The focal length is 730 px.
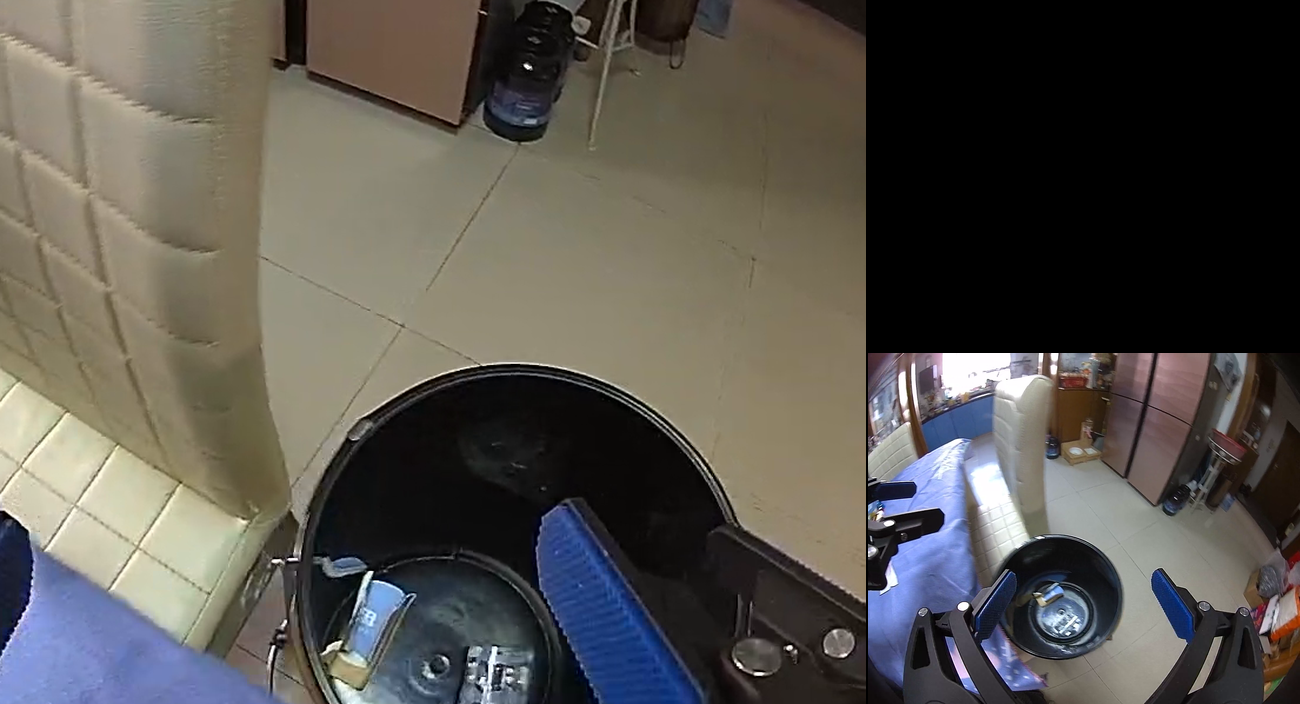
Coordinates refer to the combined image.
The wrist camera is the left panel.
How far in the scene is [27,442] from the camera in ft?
1.740

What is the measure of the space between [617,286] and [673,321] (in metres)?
0.126

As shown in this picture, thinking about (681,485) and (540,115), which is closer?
(681,485)

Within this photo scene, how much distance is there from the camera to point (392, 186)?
1.383 m

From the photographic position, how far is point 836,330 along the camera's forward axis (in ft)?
4.487

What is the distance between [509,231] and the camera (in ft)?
4.473

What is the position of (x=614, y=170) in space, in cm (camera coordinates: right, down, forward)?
(40.9, -38.7, 152.2)

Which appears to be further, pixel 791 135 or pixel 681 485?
pixel 791 135

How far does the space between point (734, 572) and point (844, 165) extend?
6.578 ft

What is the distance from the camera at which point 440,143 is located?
1.478m

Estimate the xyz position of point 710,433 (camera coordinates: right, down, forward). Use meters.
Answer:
(0.482, 0.141, 1.177)

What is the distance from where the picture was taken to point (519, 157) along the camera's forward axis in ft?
4.886

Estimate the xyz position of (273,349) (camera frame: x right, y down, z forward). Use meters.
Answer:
(-0.253, -0.002, 1.135)

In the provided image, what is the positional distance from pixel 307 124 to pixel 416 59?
26.8 cm

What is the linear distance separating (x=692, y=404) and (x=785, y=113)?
112.6cm

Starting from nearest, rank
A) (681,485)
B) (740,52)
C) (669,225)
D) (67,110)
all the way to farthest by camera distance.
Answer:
(67,110)
(681,485)
(669,225)
(740,52)

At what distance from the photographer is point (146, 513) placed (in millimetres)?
519

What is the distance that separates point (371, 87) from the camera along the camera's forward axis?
58.63 inches

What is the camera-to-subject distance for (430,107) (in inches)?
57.94

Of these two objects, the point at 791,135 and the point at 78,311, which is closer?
the point at 78,311

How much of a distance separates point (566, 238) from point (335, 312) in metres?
0.486

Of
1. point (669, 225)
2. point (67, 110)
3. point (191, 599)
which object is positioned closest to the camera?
point (67, 110)

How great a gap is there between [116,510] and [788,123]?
1.945 m
